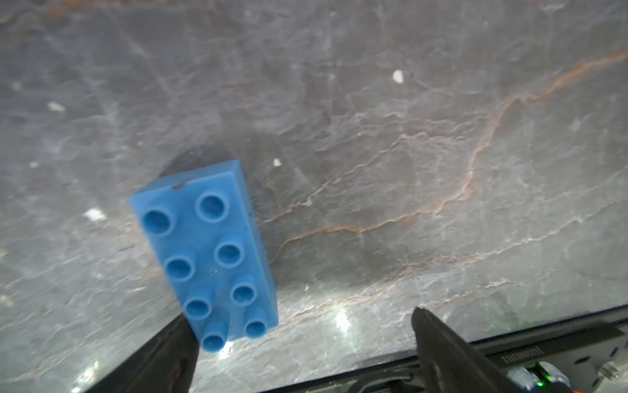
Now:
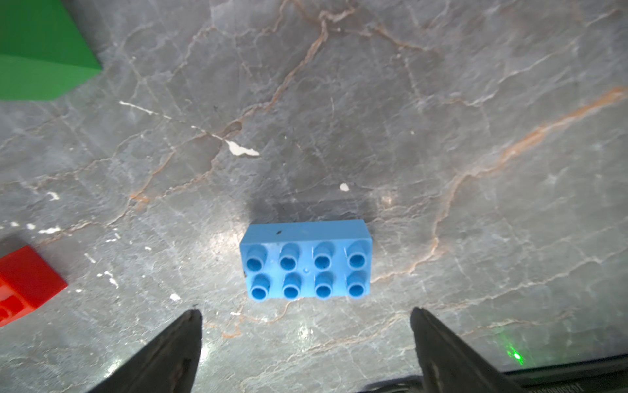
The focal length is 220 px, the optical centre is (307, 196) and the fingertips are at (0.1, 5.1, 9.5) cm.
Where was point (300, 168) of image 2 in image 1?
[353, 26]
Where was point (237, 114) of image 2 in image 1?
out of view
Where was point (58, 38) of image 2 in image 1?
out of view
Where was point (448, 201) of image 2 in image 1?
[493, 127]
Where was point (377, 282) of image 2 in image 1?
[400, 222]
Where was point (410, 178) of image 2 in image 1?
[468, 86]
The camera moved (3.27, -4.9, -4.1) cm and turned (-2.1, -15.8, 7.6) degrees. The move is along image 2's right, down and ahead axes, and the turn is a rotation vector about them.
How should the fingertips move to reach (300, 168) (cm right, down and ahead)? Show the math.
Same point in image 1: (353, 26)
Lens distortion: small
Without the rotation = (353, 26) rotated by (2.1, 15.8, -7.6) degrees = (397, -13)
Disparity in y = -13 − 168 = -181 px
Pixels from centre = -13 − 196 = -209 px
Depth = (focal length × move down − pixels from centre × move ahead) / disparity = (220 × (-4.9) − (-209) × (-4.1)) / (-181) = (-1078 − 856.9) / (-181) = -1934.9 / (-181) = 10.7 cm
Right of the camera = (x − centre x) × depth / focal length = (300 − 307) × 10.7 / 220 = -0.3 cm
Down from the camera = (y − centre y) × depth / focal length = (168 − 196) × 10.7 / 220 = -1.4 cm
Offset = (right, down, depth) − fingertips = (-0.3, -1.4, 10.7) − (0.1, 5.1, 9.5) = (-0.4, -6.5, 1.2) cm
If I closed now, would that point be between the fingertips? no
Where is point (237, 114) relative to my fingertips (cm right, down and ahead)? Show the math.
Same point in image 1: out of view, so can't triangulate
Depth by eye ≈ 10.3 cm
Right of the camera ≈ -3.3 cm
Down from the camera ≈ -3.6 cm
Offset = (right, down, depth) − fingertips = (-3.3, -3.6, 10.3) − (0.1, 5.1, 9.5) = (-3.4, -8.7, 0.8) cm
If I closed now, would that point be between the fingertips? no
